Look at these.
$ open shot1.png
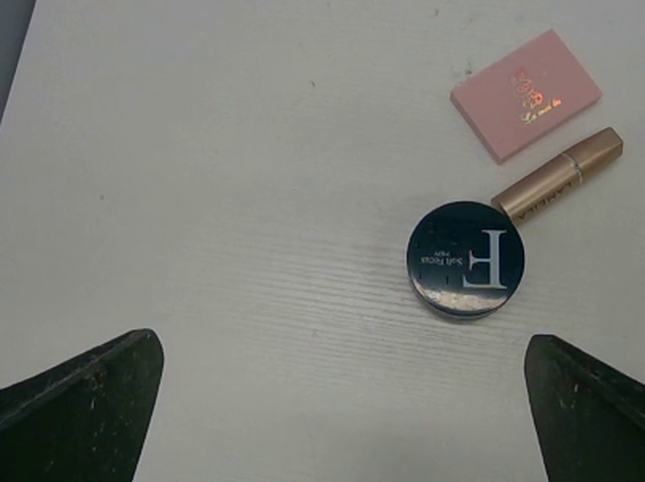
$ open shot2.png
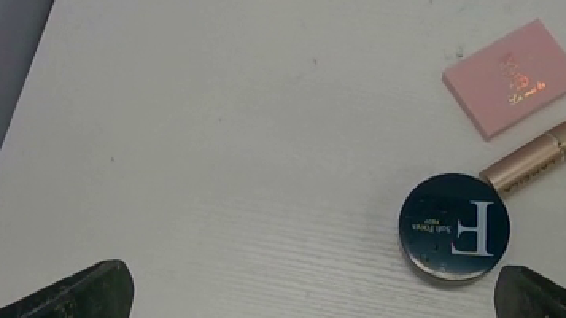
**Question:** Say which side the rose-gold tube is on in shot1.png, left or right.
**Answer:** right

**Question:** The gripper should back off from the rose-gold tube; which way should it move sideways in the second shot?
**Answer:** left

